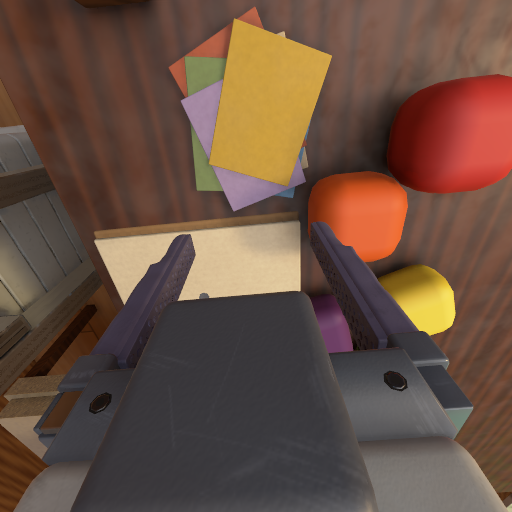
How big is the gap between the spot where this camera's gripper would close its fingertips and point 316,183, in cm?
13.7

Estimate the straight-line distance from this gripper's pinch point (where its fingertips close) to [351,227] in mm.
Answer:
108

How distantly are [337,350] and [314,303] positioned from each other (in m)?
0.073

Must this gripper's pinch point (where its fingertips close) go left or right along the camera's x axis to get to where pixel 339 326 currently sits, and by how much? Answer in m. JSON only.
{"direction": "right", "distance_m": 0.112}

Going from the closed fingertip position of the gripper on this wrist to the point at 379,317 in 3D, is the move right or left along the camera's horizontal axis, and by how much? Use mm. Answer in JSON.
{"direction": "right", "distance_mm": 46}

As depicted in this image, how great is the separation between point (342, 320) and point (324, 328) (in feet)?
0.085

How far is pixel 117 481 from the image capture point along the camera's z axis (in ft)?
0.084

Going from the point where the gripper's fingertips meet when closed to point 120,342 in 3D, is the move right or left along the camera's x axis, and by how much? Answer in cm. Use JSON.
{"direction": "left", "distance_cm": 4.4}

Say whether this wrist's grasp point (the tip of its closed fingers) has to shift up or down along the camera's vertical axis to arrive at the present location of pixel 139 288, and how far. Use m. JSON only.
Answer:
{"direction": "down", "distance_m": 0.027}

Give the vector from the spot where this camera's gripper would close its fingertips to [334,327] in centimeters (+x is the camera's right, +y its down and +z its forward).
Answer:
(10.5, 10.5, 14.7)

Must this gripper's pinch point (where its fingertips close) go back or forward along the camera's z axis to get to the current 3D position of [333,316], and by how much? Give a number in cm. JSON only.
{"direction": "forward", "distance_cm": 14.6}

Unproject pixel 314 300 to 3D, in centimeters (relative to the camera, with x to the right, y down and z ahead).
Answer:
(8.2, 6.3, 34.0)

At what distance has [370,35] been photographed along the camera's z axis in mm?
218

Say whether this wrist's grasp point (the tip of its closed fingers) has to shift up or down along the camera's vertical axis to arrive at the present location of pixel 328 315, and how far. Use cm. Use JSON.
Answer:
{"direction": "down", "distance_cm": 8.9}

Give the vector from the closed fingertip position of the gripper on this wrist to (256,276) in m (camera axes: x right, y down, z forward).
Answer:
(0.004, 0.040, 0.164)

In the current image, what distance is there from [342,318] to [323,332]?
3.1 cm

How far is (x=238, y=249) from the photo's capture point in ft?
1.021

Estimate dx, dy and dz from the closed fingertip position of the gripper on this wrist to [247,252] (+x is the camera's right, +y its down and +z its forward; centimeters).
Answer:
(-0.8, 0.7, 14.5)

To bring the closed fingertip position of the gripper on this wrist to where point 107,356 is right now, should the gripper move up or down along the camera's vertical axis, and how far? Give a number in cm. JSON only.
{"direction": "down", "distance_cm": 4.4}

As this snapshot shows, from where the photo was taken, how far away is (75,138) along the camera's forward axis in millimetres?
252
